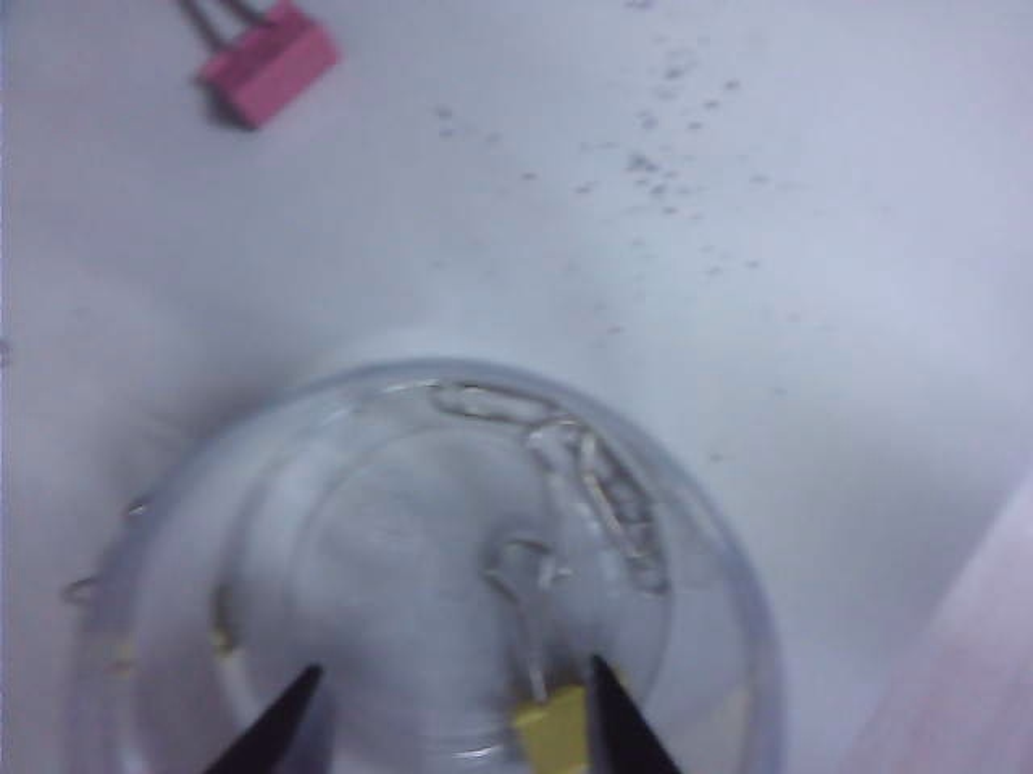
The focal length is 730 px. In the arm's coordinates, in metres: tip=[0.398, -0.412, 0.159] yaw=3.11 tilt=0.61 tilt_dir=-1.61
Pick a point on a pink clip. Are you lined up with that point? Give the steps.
Pink clip: at (281, 52)
Where the gripper would land if lowered vertically: (486, 589)
Offset right in the image ≈ -0.047 m
Offset up in the image ≈ 0.116 m
Image right, in the arm's axes = (cos(yaw), sin(yaw)) = (cos(3.11), sin(3.11)) = (-1.000, 0.032)
Image up, in the arm's axes = (-sin(yaw), cos(yaw)) = (-0.032, -1.000)
Move = offset right * image right + offset up * image up = -0.047 * (-1.000, 0.032) + 0.116 * (-0.032, -1.000) = (0.043, -0.118) m
Goal = tip + move = (0.398, -0.412) + (0.043, -0.118) = (0.441, -0.530) m
Length of the move = sqrt(0.043^2 + (-0.118)^2) = 0.126 m
Lined up (within 0.02 m)? 0.126 >= 0.02, so no
